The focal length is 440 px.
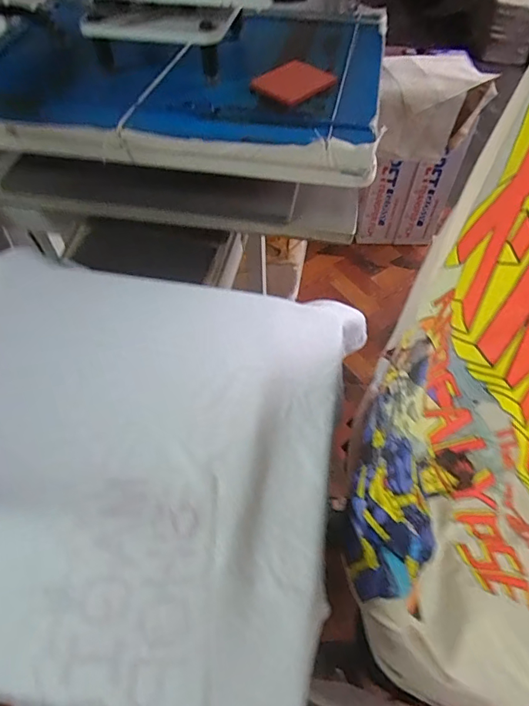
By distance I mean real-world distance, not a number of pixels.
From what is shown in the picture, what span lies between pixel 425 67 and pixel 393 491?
1518mm

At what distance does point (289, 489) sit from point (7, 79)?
668 millimetres

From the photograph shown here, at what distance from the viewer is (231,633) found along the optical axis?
35.5cm

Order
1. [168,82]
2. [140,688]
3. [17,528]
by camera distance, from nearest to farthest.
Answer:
[140,688], [17,528], [168,82]

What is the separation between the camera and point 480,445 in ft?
0.826

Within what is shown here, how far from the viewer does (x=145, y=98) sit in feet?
1.882

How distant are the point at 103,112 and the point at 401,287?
4.781ft

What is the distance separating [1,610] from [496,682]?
351 mm

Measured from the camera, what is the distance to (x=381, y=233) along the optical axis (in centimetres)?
185.8

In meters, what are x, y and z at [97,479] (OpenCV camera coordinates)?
(-0.152, 0.113, 0.415)

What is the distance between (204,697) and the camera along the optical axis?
335mm

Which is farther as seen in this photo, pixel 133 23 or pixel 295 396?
pixel 133 23

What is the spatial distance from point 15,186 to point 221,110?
0.357m

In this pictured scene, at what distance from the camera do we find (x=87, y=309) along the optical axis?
516 mm

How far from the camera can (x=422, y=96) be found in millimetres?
1327

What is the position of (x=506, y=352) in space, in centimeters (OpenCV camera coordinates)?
(12.5, -0.1, 22.9)

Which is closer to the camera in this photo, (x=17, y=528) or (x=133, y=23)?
(x=17, y=528)

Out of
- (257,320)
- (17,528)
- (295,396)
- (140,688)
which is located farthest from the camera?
(257,320)

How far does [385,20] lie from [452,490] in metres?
0.789

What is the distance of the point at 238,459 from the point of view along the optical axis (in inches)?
16.88

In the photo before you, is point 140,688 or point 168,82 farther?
point 168,82

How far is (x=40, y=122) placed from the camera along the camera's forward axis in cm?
56.3

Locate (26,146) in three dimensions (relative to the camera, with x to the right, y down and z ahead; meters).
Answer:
(-0.319, -0.279, 0.587)
